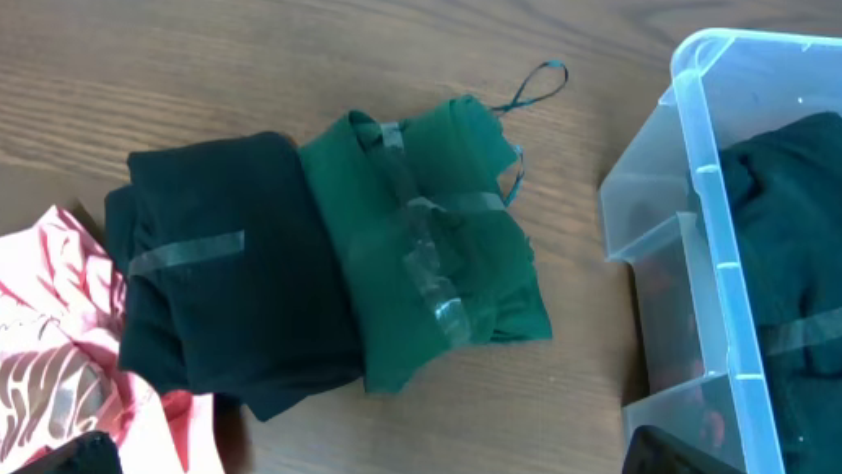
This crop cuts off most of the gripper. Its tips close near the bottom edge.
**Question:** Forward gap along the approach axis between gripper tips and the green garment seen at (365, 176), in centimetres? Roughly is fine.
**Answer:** 26cm

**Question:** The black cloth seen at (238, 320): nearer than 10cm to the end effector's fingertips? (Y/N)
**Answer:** N

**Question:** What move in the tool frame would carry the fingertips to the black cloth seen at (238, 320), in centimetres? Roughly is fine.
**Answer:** 7cm left, 8cm down and 18cm forward

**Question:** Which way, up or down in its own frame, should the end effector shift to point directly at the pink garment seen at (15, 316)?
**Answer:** down

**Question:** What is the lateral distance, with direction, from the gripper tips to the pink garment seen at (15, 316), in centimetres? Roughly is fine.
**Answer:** 19cm left

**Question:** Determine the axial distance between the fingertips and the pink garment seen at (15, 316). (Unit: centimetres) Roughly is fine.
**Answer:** 18cm

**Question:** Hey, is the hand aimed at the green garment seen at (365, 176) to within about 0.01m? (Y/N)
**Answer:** N

